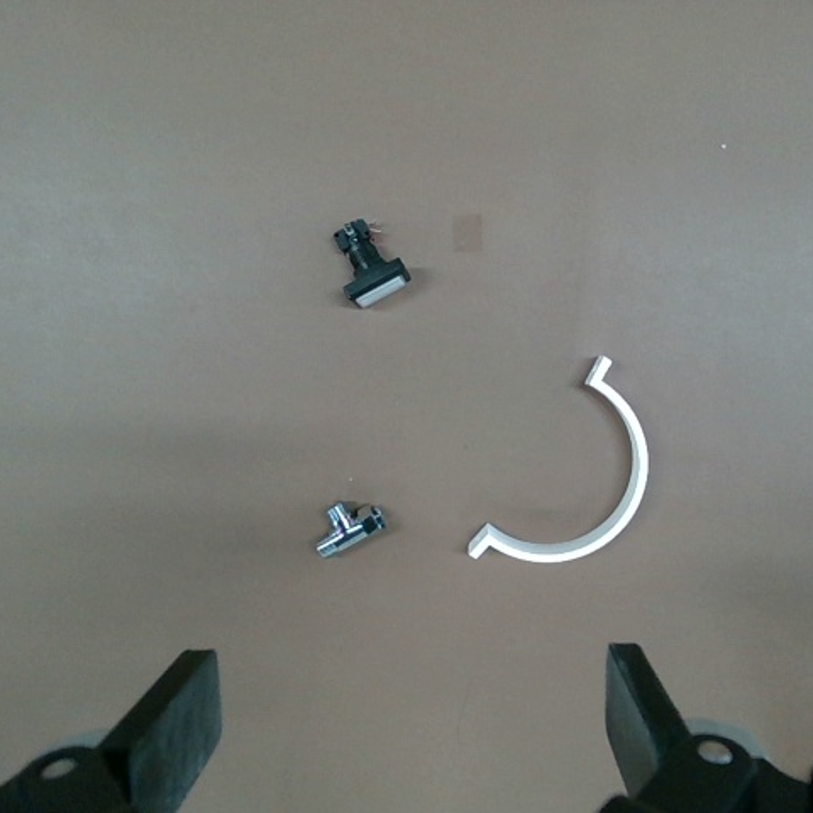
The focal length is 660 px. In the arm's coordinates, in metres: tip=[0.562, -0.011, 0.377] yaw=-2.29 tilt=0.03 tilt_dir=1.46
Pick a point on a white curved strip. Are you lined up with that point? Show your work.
White curved strip: at (492, 537)
Where the gripper would land: (458, 439)
Error right in the image ~ 0.027 m
Error up in the image ~ -0.079 m
Image right, in the arm's axes = (cos(yaw), sin(yaw)) = (cos(-2.29), sin(-2.29)) = (-0.659, -0.752)
Image up, in the arm's axes = (-sin(yaw), cos(yaw)) = (0.752, -0.659)
Move = error right * image right + error up * image up = 0.027 * (-0.659, -0.752) + (-0.079) * (0.752, -0.659) = (-0.077, 0.032) m
Goal = tip + move = (0.562, -0.011) + (-0.077, 0.032) = (0.485, 0.021) m
Length of the move = sqrt((-0.077)**2 + 0.032**2) = 0.083 m
Lined up (within 0.02 m)? 0.083 >= 0.02, so no
